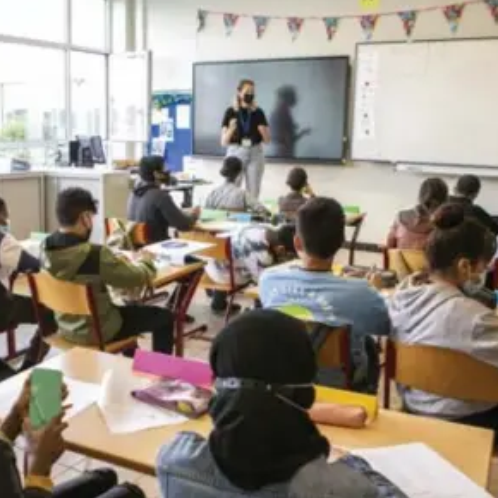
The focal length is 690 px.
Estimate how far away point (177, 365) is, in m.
1.922
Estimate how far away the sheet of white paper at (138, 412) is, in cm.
168.7
